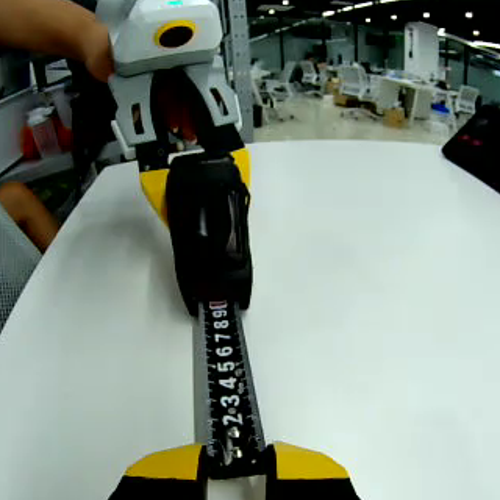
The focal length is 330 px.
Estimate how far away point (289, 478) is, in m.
0.083
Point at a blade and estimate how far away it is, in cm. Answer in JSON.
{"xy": [230, 430], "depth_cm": 12.5}
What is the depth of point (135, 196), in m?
0.375
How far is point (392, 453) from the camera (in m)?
0.124
